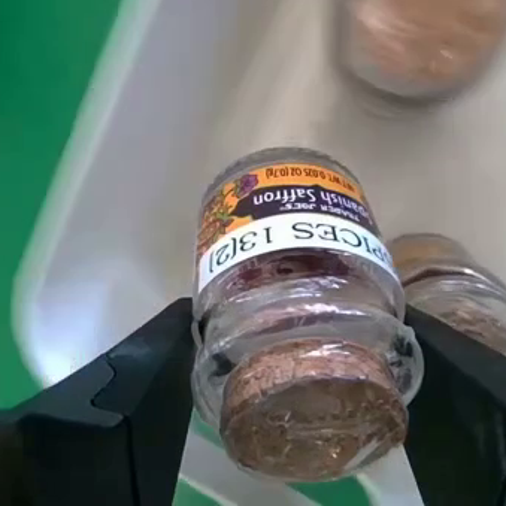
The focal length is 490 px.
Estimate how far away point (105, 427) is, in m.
0.055
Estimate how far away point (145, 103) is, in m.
0.165
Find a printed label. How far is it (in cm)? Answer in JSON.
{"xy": [291, 206], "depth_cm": 8.7}
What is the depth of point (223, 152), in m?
0.166
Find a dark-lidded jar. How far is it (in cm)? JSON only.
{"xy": [308, 376], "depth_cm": 6.8}
